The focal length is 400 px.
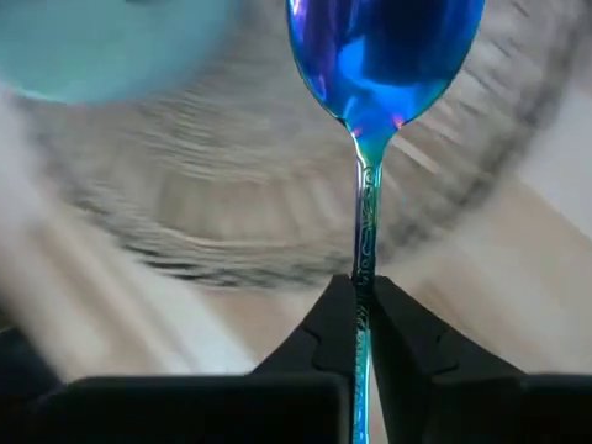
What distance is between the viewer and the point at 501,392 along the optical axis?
1.49 inches

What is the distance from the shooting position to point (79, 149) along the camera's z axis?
286 mm

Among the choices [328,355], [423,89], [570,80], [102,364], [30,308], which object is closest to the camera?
[328,355]

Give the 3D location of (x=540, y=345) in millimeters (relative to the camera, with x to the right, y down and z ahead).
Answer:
(115, 58, 178)

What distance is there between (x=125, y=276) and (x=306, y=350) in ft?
0.819

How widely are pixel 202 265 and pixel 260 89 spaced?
11.0 centimetres

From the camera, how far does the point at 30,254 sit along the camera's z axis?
1.066 feet

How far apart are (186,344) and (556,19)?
26.8 centimetres

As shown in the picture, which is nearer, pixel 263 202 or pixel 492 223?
pixel 492 223

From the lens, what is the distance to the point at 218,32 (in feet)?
0.764

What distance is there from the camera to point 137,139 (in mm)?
264

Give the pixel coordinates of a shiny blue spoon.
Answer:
[382,49]

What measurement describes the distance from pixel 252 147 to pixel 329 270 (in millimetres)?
82

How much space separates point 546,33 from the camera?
0.536 ft

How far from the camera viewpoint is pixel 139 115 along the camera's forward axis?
0.262m

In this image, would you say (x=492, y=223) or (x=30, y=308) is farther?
(x=30, y=308)

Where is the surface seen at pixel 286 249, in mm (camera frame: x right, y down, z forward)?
(-5, 15, 222)

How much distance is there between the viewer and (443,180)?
18.6 centimetres
